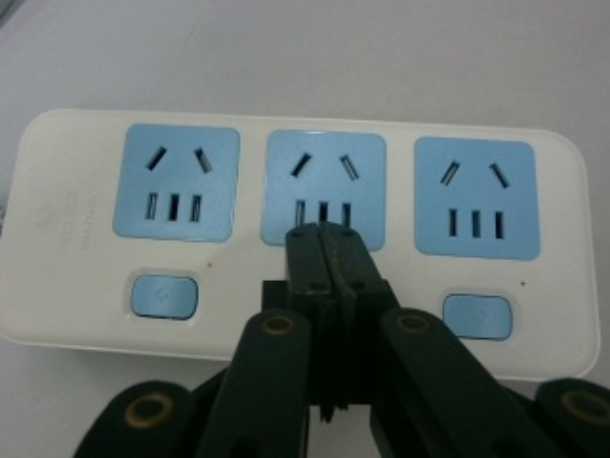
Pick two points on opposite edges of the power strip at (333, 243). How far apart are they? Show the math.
Real size ≈ 16.3 cm
Edges: (7, 224), (591, 258)
Apparent size = √((591 - 7)² + (258 - 224)²) = 585 px
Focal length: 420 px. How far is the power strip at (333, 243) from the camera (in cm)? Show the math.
Distance from the camera = focal length · real size / apparent size = 420 · 16.3 / 585 = 11.7 cm
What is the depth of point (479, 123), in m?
0.150
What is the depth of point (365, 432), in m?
0.128
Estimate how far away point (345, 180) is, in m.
0.118
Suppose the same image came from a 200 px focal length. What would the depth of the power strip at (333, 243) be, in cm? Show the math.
Distance from the camera = focal length · real size / apparent size = 200 · 16.3 / 585 = 5.6 cm
